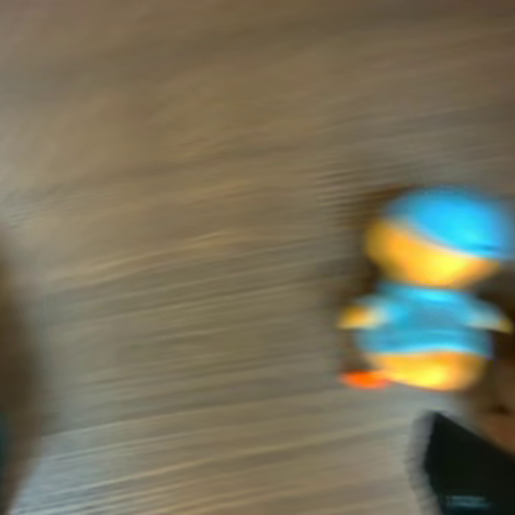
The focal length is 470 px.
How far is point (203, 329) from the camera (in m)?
0.26
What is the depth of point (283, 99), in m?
0.25
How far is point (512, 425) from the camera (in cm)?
27.1
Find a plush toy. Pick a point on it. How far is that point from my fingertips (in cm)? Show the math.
Where the fingertips would meet: at (219, 426), depth ~ 9.5 cm
Plush toy: at (442, 238), depth ~ 21.6 cm
Forward = object depth - fingertip depth = 21.6 - 9.5 = 12.1 cm
Right of the fingertips ~ 10.4 cm
Down from the fingertips ~ -4.3 cm
Distance = sqrt(forward**2 + right**2 + down**2) = sqrt(12.1**2 + 10.4**2 + (-4.3)**2) = 16.5 cm
